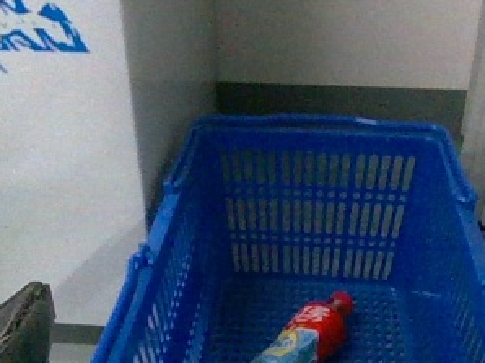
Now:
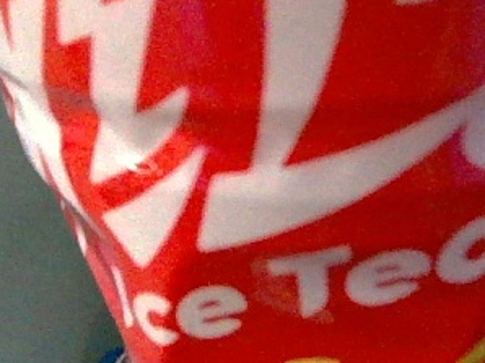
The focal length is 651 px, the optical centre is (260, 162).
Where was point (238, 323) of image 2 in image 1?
out of view
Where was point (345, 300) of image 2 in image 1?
out of view
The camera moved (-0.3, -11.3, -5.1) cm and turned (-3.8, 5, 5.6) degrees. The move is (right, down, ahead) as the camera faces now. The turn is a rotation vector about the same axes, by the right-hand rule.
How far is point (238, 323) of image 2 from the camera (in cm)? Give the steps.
Same point in image 1: out of view, so can't triangulate
Estimated depth: about 6.1 cm
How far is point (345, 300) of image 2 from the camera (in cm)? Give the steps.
Same point in image 1: out of view, so can't triangulate
Estimated depth: about 6.0 cm
